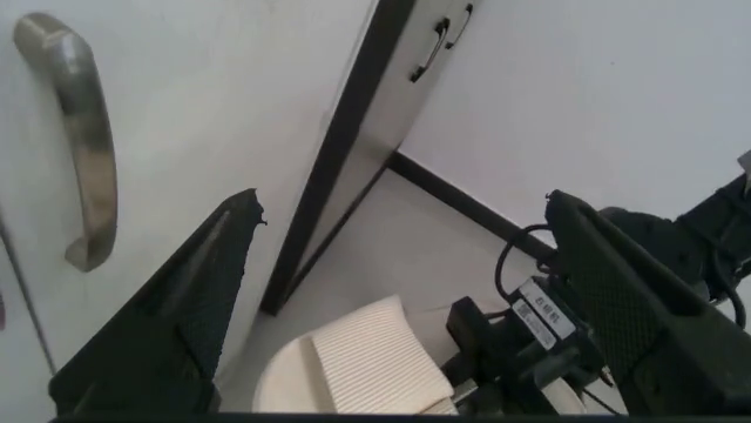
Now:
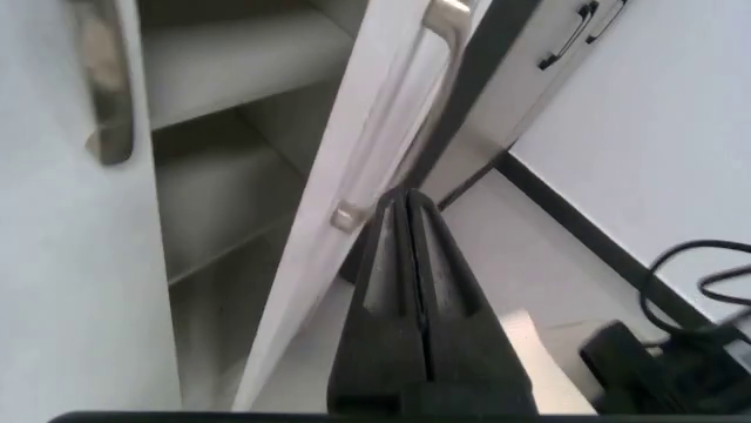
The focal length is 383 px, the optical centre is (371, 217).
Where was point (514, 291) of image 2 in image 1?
[425, 280]
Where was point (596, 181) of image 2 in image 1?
[476, 165]
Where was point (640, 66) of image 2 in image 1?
[492, 61]
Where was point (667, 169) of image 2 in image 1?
[529, 147]
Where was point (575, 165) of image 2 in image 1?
[456, 153]
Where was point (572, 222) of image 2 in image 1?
[462, 205]
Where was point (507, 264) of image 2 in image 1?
[414, 256]
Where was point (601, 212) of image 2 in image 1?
[484, 191]
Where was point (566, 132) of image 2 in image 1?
[443, 125]
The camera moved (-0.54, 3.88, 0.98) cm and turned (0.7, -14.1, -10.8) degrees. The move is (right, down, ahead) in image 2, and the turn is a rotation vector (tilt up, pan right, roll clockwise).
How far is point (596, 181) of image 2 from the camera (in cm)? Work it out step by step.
Same point in image 1: (476, 165)
Lens distortion: small
With the camera's turn undone = (476, 165) rotated by (-0.7, 14.1, 10.8) degrees = (595, 197)
Shift in y = 197 − 181 = 16 px
Pixels from centre = 197 − 217 = -20 px
Depth = (focal length × move down − pixels from centre × move ahead) ÷ shift = (383 × 3.88 − (-20) × 0.98) ÷ 16 = (1486.04 − (-19.6)) ÷ 16 = 1505.64 ÷ 16 = 94.1 cm
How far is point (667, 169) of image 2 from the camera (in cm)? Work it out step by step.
Same point in image 1: (529, 147)
Lens distortion: small
With the camera's turn undone = (529, 147) rotated by (-0.7, 14.1, 10.8) degrees = (666, 187)
Shift in y = 187 − 169 = 18 px
Pixels from centre = 187 − 217 = -30 px
Depth = (focal length × move down − pixels from centre × move ahead) ÷ shift = (383 × 3.88 − (-30) × 0.98) ÷ 18 = (1486.04 − (-29.4)) ÷ 18 = 1515.44 ÷ 18 = 84.2 cm
